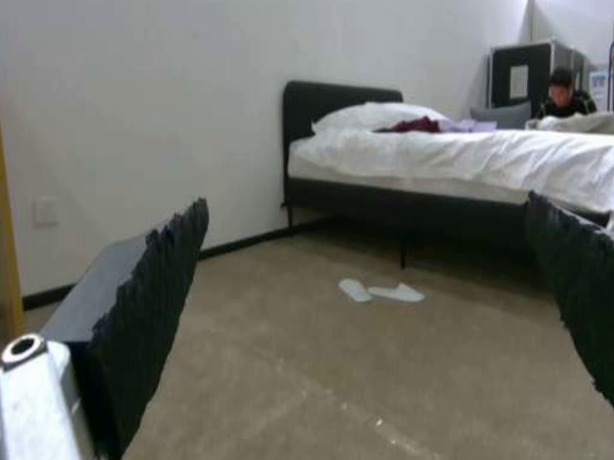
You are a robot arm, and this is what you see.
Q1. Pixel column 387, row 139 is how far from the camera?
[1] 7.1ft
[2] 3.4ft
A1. [1]

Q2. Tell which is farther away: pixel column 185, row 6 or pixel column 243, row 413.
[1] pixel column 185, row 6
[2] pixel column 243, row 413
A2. [1]

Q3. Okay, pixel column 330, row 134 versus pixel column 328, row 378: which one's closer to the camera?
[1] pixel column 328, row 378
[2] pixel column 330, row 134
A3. [1]

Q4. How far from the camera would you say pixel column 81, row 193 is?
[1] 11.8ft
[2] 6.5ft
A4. [2]

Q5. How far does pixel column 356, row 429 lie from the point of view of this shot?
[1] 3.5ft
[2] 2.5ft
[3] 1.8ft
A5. [1]

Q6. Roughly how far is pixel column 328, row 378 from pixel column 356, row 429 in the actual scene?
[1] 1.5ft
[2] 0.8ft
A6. [2]

